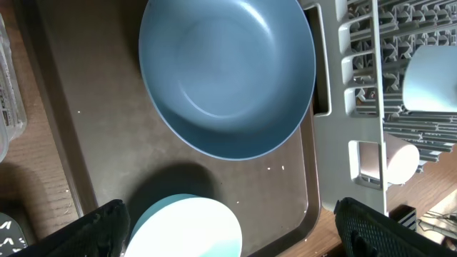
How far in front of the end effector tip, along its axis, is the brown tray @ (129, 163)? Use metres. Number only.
0.124
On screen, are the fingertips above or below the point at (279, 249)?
above
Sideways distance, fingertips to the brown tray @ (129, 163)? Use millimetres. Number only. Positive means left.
101
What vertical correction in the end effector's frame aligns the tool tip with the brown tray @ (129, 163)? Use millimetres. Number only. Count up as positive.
-62
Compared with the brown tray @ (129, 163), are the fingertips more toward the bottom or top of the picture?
bottom
